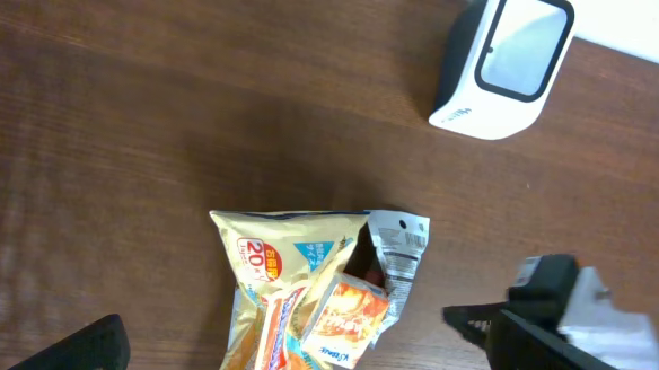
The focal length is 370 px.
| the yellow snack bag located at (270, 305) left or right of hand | left |
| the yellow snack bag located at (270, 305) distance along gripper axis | 5.6 in |
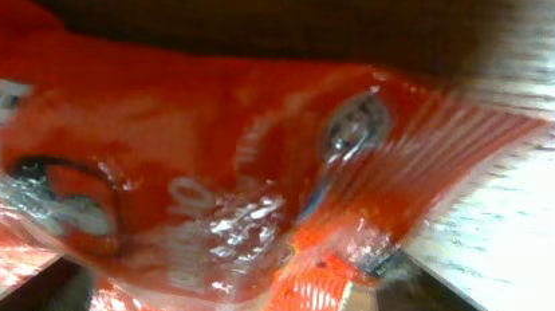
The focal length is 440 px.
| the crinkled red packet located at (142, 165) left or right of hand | left |
